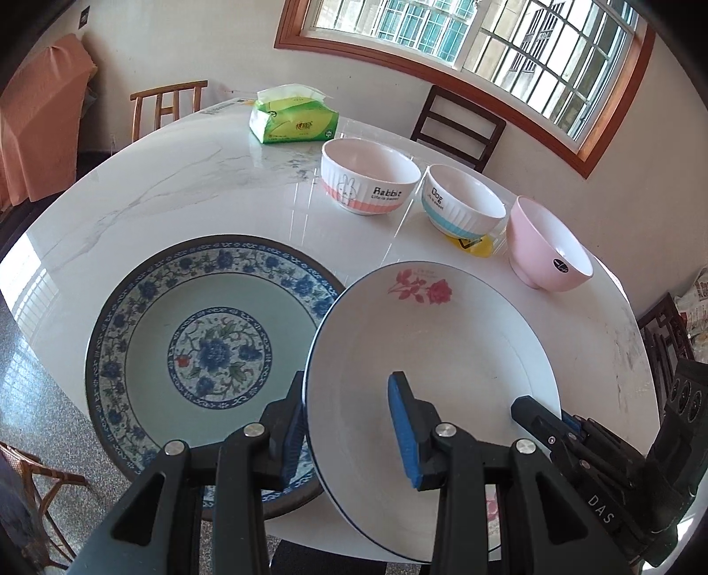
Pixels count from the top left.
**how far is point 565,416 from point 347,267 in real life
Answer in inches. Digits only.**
8.6

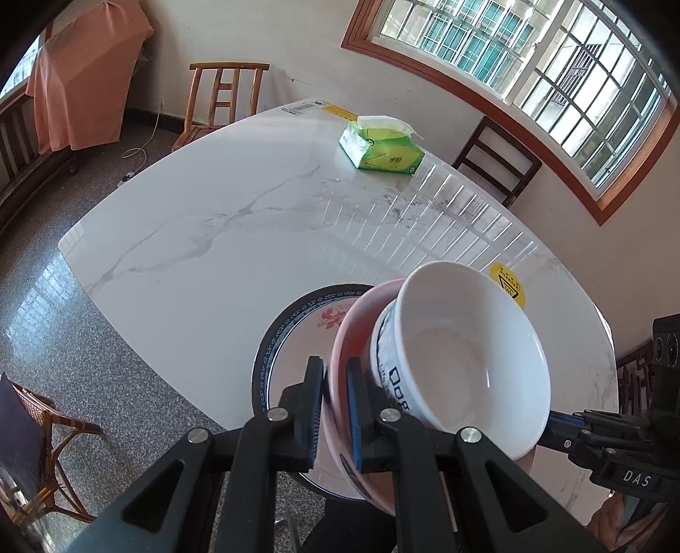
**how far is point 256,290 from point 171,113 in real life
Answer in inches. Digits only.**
79.4

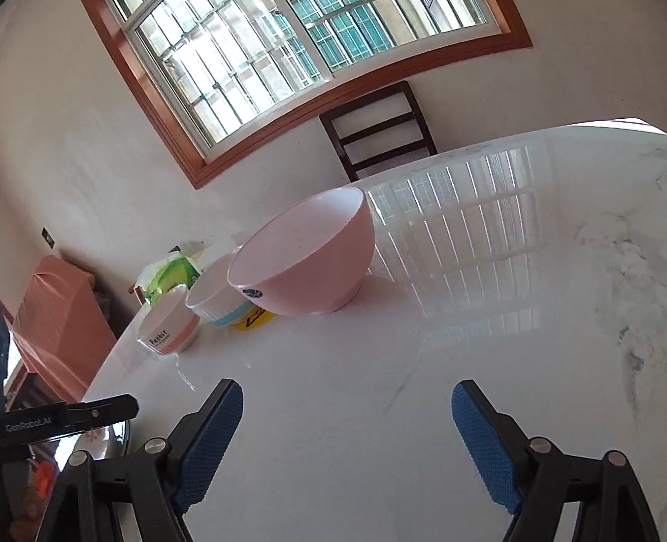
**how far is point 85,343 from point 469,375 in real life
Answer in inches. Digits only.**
96.4

